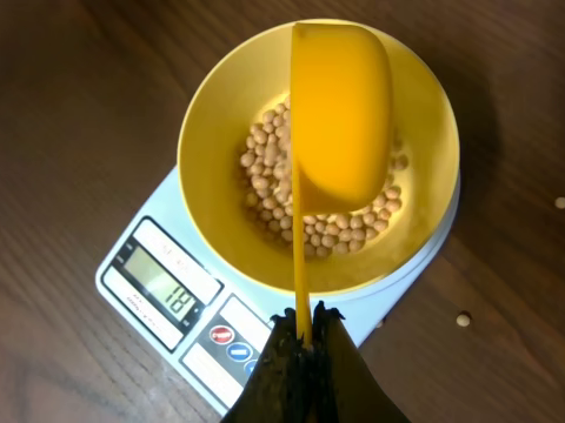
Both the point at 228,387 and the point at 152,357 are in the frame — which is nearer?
the point at 228,387

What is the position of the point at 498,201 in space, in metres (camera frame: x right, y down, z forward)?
(0.129, -0.006, 0.221)

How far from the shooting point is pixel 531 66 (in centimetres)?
22.6

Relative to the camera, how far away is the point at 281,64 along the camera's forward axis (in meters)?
0.18

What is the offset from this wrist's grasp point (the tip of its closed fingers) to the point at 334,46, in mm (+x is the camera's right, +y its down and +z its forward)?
(12, -82, 15)

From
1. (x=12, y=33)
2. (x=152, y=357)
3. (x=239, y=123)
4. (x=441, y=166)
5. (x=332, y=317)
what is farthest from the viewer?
(x=12, y=33)

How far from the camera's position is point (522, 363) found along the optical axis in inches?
8.28

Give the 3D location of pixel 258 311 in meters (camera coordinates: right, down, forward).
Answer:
(-0.014, 0.058, 0.220)

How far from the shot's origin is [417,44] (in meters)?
0.24

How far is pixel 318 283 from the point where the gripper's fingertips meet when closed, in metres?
0.07

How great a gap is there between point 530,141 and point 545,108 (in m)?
0.02

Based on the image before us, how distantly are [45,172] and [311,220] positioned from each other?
0.21 metres

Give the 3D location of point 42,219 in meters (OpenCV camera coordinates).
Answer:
(-0.171, 0.005, 0.278)

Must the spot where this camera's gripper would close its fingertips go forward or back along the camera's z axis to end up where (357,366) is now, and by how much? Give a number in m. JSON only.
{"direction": "back", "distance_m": 0.027}

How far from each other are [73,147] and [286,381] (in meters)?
0.27

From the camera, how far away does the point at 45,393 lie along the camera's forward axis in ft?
0.86

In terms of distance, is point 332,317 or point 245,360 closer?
point 332,317

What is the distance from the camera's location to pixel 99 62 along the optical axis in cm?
28.3

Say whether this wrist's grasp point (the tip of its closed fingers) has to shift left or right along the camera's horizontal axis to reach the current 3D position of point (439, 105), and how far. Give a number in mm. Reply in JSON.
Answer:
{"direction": "right", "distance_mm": 60}

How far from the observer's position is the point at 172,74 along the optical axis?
27.1 centimetres

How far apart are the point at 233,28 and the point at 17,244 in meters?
0.22

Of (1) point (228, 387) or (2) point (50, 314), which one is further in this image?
(2) point (50, 314)

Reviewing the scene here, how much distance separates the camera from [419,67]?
0.506 ft

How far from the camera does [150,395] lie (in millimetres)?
250

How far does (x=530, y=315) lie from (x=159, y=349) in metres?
0.22

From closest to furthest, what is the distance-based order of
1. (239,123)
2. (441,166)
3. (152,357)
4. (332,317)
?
(332,317)
(441,166)
(239,123)
(152,357)

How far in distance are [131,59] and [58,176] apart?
0.10m
